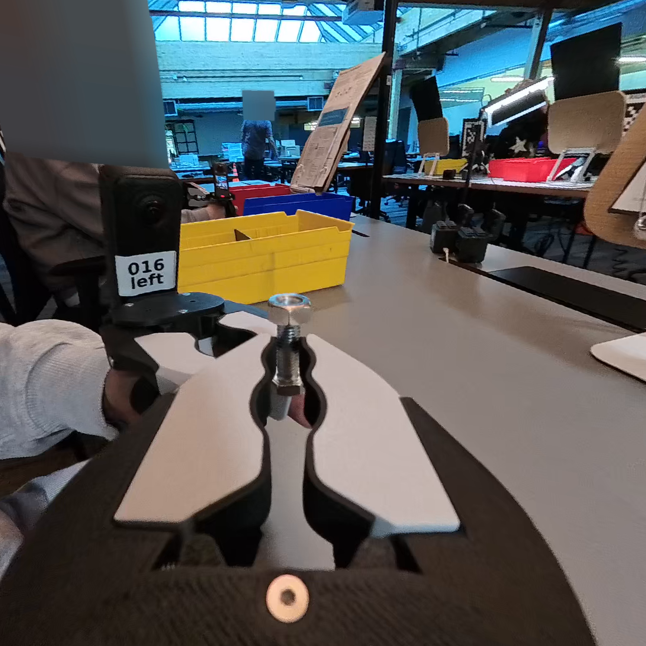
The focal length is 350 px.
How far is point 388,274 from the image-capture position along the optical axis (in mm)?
684

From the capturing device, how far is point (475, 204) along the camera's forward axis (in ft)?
7.930

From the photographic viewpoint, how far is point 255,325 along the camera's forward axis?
20.6 centimetres

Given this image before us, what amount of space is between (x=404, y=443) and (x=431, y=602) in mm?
36

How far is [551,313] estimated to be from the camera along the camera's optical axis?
51.7 cm

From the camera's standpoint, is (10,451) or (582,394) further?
(582,394)

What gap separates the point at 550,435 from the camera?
0.294 meters

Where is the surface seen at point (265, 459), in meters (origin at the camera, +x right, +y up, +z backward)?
(-0.013, -0.031, -0.074)

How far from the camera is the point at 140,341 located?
0.588ft

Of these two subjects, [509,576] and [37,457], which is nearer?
[509,576]

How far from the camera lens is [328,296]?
59.0 centimetres

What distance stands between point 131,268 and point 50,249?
926 mm

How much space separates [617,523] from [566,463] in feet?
0.158

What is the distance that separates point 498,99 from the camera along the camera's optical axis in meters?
2.050

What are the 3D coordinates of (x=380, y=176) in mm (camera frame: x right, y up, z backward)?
(247, 659, -1715)

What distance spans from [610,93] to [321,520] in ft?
7.100

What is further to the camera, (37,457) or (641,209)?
(37,457)

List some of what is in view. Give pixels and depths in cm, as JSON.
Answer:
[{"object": "nut", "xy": [289, 307], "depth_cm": 13.7}, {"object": "bolt", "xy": [287, 365], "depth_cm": 14.3}]
